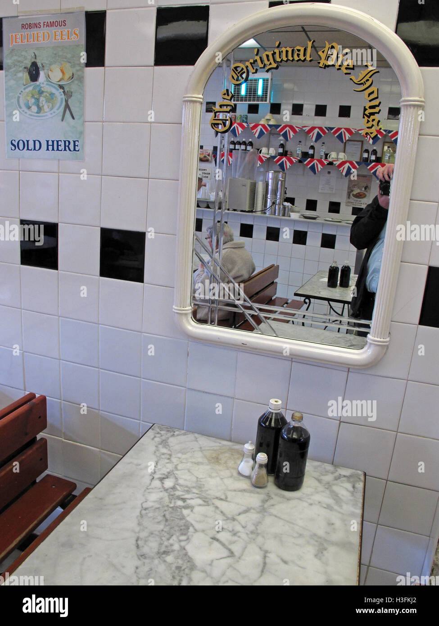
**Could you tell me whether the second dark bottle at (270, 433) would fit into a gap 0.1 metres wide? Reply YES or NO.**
YES

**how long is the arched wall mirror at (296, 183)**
about 1.02 metres

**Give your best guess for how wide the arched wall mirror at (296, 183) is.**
about 0.67 metres

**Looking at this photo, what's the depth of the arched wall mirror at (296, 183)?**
about 2.04 metres

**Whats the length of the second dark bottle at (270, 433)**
about 0.21 metres

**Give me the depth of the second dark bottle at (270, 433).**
about 1.99 metres

